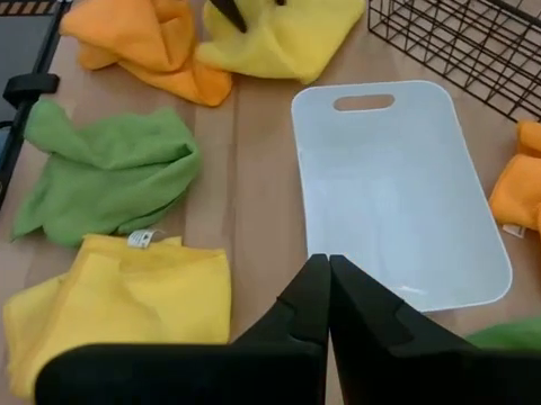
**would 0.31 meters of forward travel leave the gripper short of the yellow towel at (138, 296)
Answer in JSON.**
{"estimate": false}

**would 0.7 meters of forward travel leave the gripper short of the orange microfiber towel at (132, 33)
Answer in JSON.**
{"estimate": false}

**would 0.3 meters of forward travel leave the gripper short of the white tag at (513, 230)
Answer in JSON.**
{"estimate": false}

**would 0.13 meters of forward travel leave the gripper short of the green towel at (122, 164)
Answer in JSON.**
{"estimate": true}

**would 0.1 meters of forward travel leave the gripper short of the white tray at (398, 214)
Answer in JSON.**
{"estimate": true}

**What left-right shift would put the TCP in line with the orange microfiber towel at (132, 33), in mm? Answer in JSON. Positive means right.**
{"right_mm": -190}

